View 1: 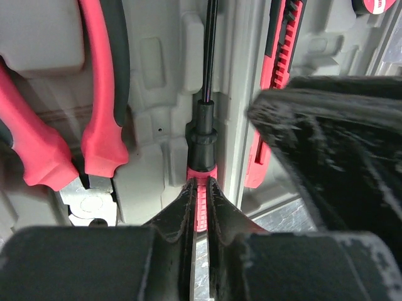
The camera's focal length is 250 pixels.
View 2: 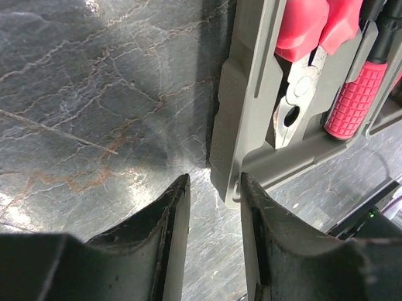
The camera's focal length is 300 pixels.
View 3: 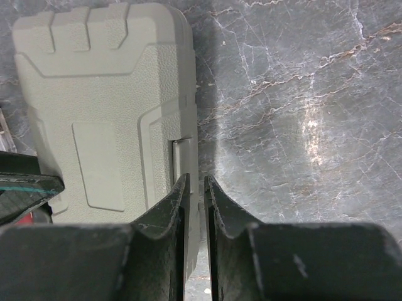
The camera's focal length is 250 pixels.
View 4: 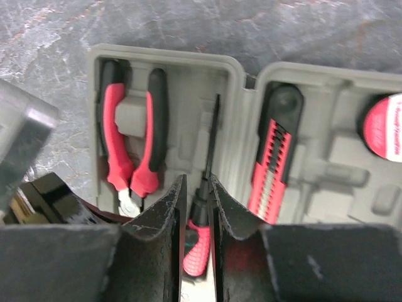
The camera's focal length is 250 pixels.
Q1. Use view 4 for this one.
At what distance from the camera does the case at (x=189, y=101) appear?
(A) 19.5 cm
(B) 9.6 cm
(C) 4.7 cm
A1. (A)

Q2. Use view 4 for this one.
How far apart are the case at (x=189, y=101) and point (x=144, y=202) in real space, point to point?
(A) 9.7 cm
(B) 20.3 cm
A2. (A)

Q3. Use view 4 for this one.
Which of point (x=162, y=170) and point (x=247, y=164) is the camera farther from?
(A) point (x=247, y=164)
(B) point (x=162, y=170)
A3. (B)

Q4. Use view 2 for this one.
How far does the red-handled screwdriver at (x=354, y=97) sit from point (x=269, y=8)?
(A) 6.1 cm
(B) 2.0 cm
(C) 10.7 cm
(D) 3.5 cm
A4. (C)

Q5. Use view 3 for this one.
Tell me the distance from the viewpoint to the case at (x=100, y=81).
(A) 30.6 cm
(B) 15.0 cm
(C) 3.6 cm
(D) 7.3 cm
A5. (B)

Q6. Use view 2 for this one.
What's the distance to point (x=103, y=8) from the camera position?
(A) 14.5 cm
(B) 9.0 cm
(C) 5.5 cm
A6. (B)

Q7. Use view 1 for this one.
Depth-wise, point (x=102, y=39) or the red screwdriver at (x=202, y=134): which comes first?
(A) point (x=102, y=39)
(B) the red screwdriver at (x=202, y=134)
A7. (A)

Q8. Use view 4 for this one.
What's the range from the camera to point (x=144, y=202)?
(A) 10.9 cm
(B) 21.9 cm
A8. (B)

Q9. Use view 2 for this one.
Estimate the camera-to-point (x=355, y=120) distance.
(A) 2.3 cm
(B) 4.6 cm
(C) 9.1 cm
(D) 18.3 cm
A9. (D)

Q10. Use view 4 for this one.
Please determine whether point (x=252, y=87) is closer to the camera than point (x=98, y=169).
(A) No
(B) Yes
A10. (B)

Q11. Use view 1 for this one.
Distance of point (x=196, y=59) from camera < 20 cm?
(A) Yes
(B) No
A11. (A)

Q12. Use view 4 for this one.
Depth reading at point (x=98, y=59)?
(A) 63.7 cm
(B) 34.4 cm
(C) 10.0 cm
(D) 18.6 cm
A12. (D)

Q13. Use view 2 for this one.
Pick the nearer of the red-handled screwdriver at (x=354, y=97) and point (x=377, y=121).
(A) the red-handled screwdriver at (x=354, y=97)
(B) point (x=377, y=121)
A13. (A)

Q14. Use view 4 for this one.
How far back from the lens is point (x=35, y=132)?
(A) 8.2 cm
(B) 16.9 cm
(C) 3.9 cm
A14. (A)

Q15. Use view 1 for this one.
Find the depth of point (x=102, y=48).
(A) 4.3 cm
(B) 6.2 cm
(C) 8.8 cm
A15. (C)

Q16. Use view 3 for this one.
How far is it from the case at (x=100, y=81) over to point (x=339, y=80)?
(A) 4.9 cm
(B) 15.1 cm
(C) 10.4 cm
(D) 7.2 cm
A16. (B)

